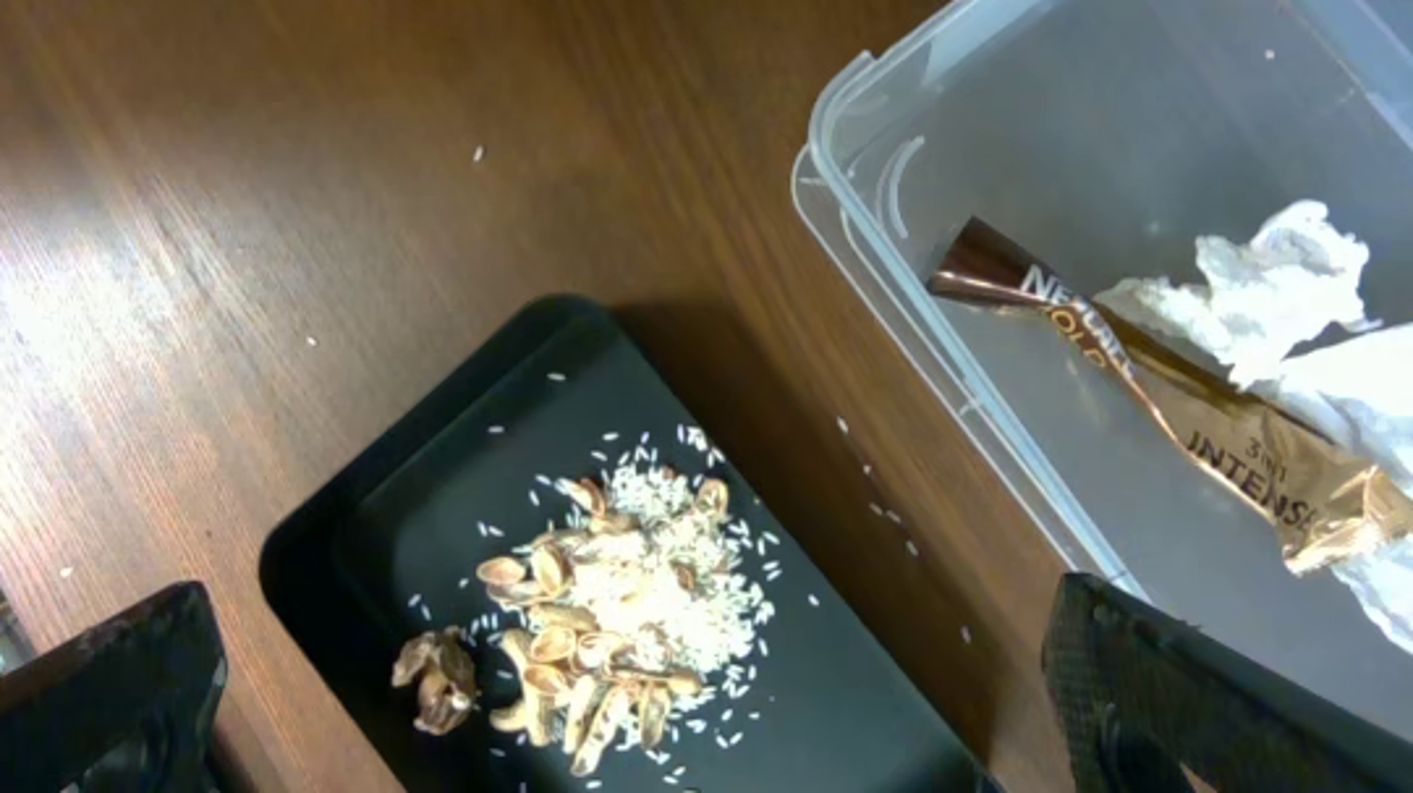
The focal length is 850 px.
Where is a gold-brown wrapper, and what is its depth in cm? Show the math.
Pixel: (1327, 495)
Opposite edges: (966, 231), (1375, 549)
Apparent size = √((1375 - 966)² + (549 - 231)²) = 518 px
Physical size ≈ 16.2 cm
Depth = focal length × physical size / apparent size = 850 × 16.2 / 518 = 26.6 cm
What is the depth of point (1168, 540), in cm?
31.1
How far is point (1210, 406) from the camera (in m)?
0.283
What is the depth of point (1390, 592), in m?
0.282
